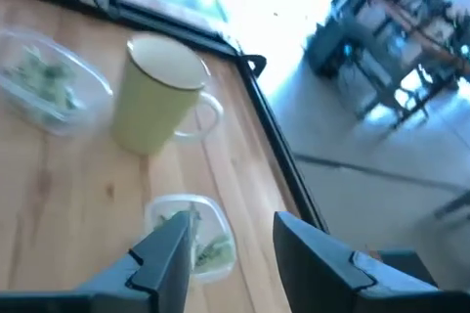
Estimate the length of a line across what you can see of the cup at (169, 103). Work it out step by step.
True size ~ 12.4 cm
Edge pixels: (161, 146), (182, 44)
Size in the image = sqrt((182 - 161)**2 + (146 - 44)**2) = 104 px
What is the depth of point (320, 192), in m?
2.062
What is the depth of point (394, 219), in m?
2.242
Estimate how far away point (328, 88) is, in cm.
330.7
